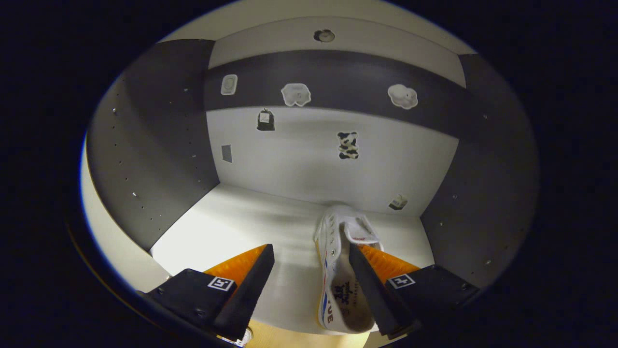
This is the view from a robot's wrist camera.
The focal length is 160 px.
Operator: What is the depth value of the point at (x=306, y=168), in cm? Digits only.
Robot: 27.1
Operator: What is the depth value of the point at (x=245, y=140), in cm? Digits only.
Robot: 26.5
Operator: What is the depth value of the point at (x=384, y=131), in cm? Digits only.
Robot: 20.4
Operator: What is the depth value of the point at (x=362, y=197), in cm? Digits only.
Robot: 27.8
